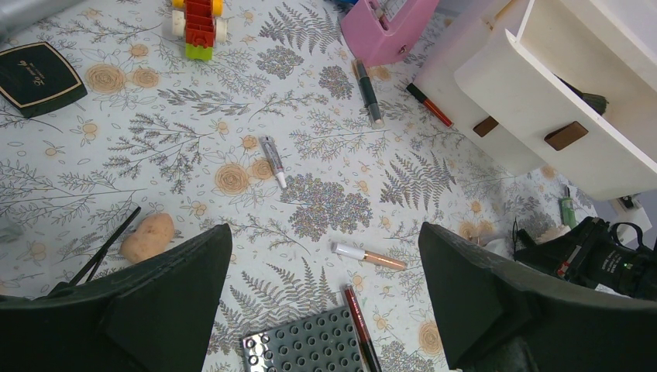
Sideways move to line up with the black compact, please. -> 28.9 centimetres left
What distance along the pointing axis separates the jaws from the black compact? -> 21.3 centimetres
